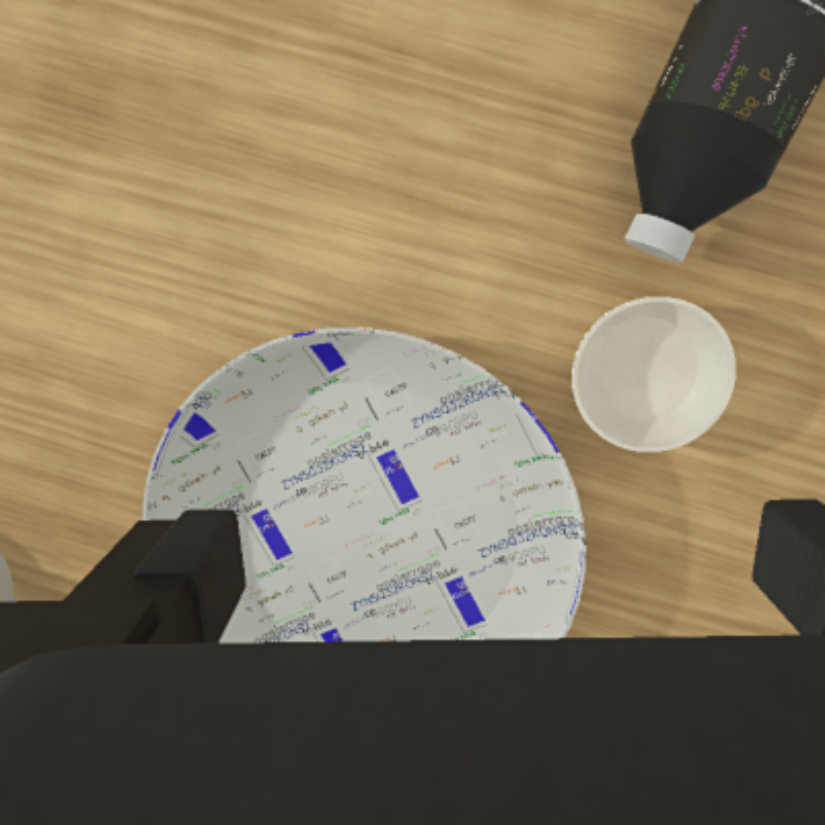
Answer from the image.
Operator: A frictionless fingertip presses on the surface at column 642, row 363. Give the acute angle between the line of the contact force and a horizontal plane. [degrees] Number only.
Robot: 90
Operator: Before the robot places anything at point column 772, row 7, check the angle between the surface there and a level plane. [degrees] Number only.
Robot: 14
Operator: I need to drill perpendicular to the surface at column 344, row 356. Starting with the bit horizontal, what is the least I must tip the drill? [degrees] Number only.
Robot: 64
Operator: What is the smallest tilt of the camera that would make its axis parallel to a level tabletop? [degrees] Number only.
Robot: 74
